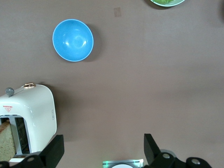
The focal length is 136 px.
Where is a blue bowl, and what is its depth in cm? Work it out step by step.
Pixel: (73, 40)
Edges: (73, 19), (73, 61)
Span in pixels = 61 - 19 = 42 px
Real span: about 13.7 cm
Distance = focal length * real span / span in pixels = 136 * 13.7 / 42 = 44.4 cm
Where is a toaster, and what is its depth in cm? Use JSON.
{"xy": [31, 119], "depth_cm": 39.9}
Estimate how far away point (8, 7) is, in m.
0.463
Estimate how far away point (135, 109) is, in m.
0.577
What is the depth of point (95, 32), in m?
0.495
